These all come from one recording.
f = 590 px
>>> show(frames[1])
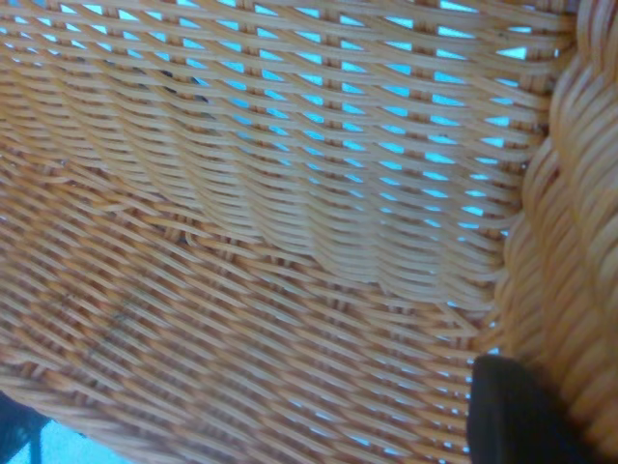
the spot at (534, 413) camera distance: 10 cm
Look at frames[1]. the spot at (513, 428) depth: 9 cm
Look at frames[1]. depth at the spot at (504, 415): 10 cm
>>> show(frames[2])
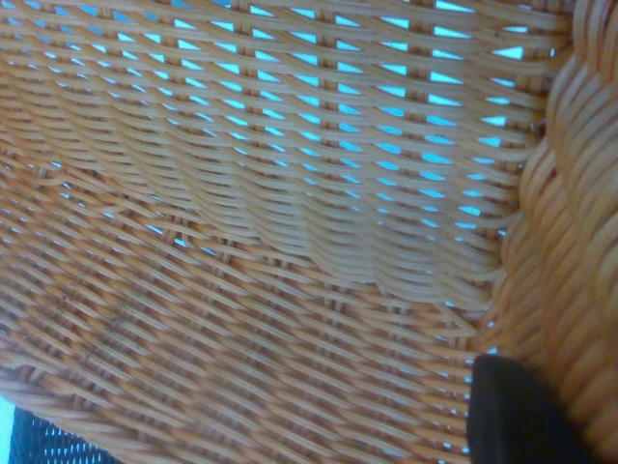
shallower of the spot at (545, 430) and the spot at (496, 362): The spot at (545, 430)
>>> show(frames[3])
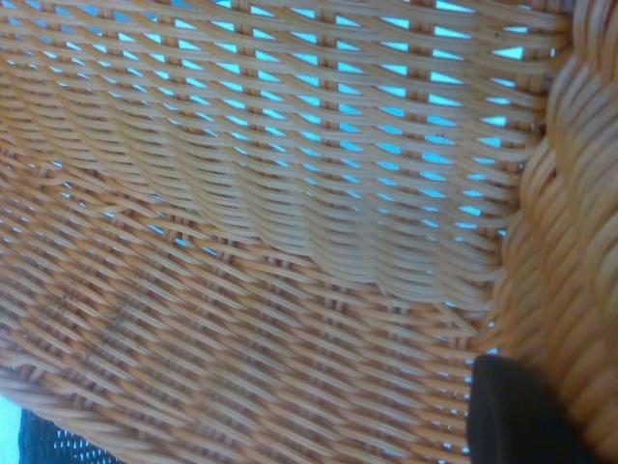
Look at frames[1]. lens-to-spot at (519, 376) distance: 11 cm
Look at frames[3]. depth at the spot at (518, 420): 10 cm
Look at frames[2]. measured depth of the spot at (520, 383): 11 cm
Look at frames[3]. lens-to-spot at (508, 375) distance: 11 cm
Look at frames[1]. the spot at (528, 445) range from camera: 9 cm
